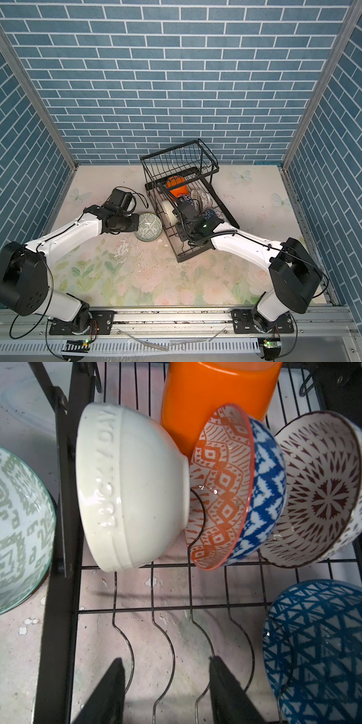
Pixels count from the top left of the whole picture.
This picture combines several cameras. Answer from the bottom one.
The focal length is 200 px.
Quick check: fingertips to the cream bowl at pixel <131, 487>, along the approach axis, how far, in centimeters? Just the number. 5.2
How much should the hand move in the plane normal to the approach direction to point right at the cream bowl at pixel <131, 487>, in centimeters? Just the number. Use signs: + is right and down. [-1.7, -6.7]
